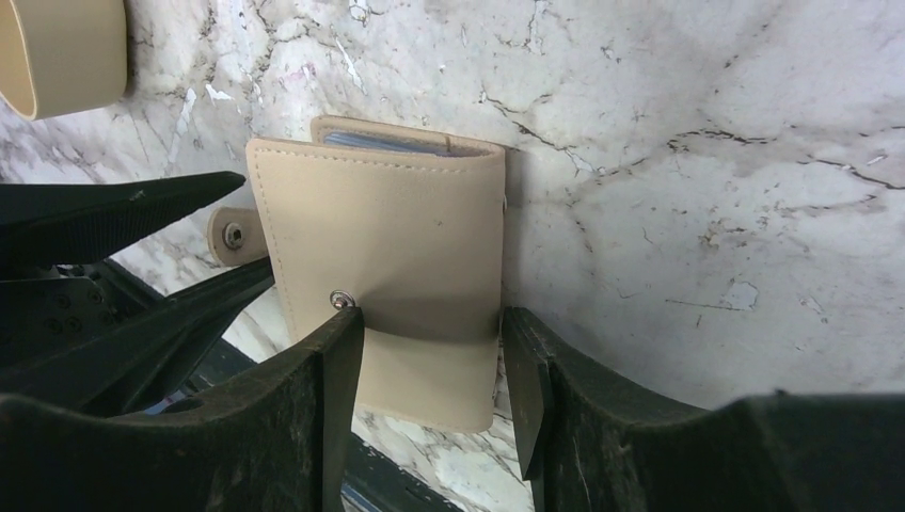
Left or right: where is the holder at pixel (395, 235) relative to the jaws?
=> left
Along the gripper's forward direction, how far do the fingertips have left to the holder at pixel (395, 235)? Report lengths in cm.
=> approx. 0.8 cm
